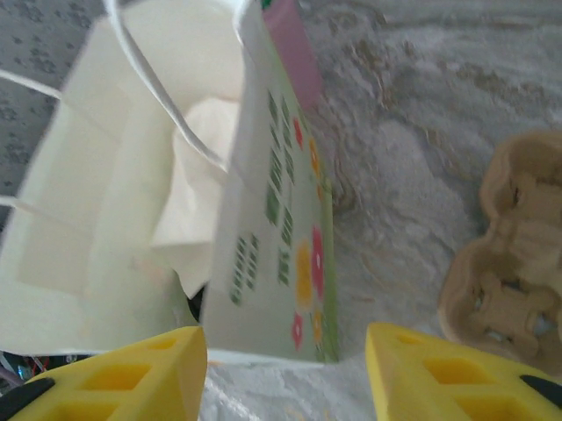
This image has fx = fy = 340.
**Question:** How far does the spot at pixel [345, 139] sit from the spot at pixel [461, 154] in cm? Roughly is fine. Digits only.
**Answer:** 14

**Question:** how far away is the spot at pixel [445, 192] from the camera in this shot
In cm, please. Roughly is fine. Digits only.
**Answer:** 37

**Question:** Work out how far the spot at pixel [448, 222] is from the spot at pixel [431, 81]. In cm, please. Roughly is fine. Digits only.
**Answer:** 19

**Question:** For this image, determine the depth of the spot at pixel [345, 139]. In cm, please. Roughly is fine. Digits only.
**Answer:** 44

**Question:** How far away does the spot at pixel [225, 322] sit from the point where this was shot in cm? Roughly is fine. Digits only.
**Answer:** 13

